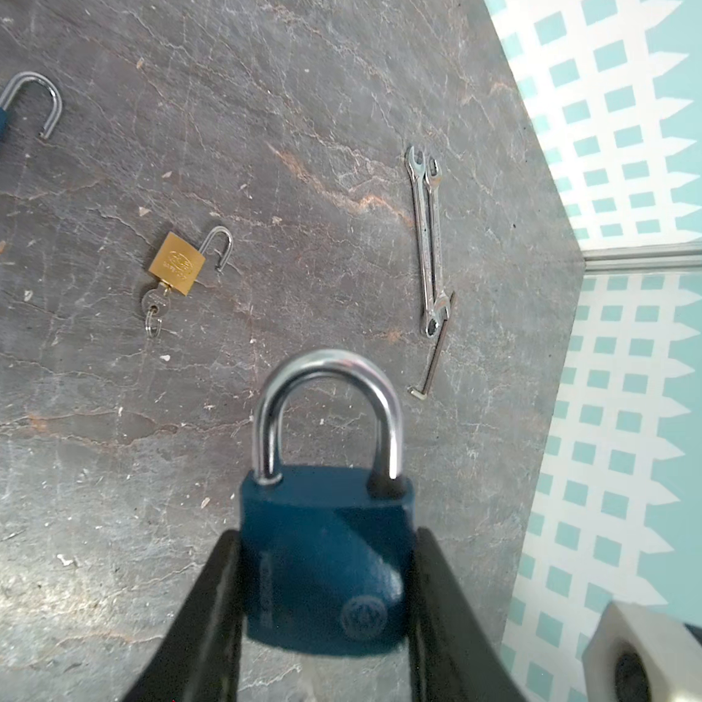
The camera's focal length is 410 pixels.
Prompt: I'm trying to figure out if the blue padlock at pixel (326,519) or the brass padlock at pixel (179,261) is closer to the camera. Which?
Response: The blue padlock

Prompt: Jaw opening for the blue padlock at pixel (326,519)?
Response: Approx. 36 mm

